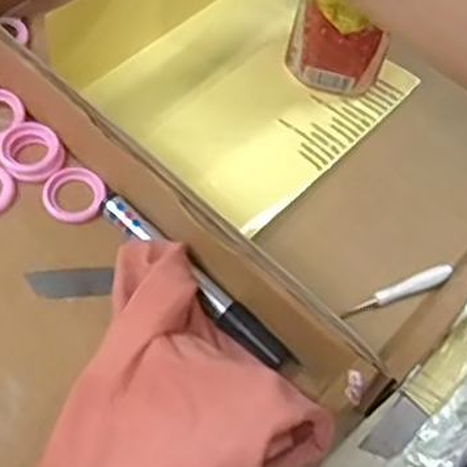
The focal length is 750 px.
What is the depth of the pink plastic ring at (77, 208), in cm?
45.5
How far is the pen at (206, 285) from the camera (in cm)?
42.2
